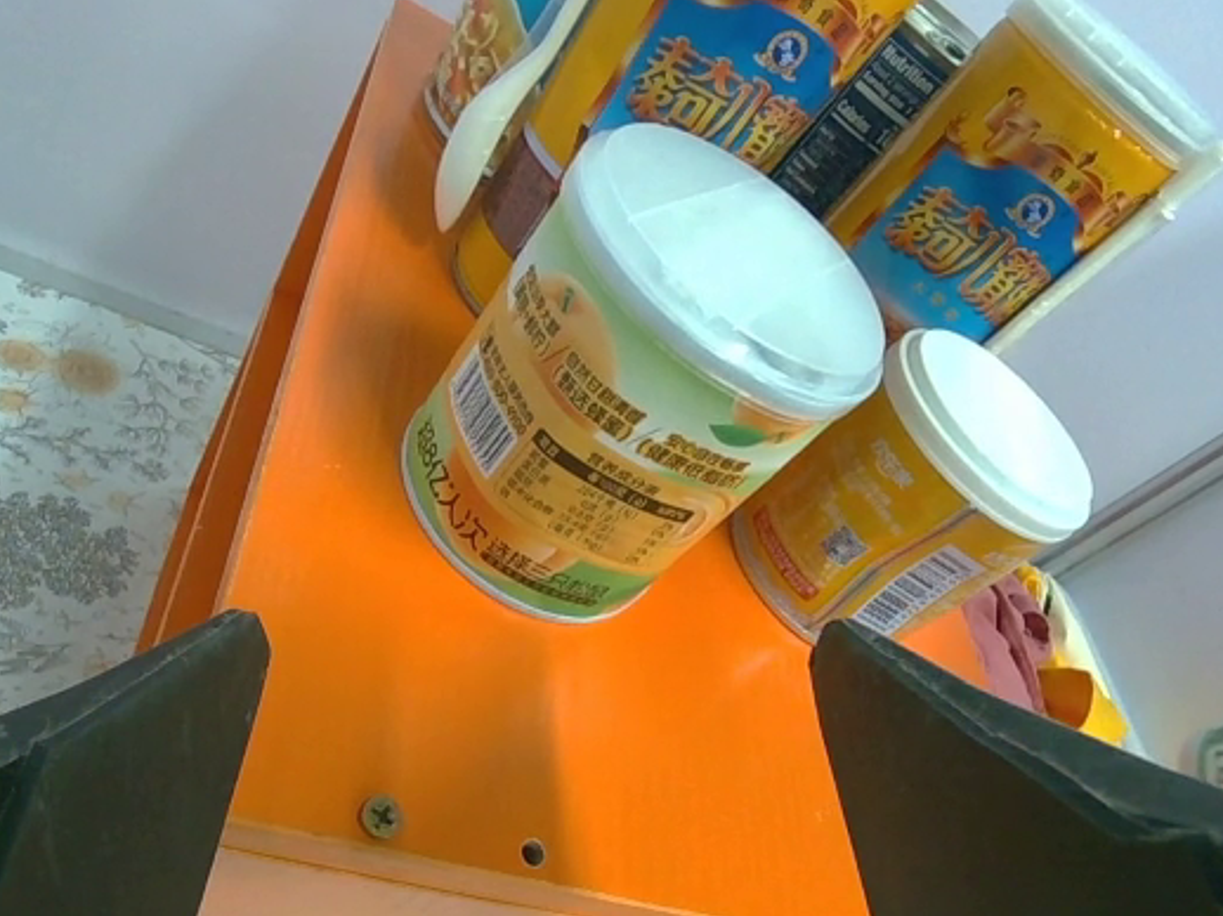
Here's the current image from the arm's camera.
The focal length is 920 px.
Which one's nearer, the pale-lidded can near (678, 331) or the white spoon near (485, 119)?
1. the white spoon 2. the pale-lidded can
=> 2.
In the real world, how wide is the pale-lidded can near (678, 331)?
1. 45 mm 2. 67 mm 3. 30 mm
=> 2.
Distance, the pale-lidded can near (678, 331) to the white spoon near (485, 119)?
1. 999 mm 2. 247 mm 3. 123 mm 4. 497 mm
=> 3.
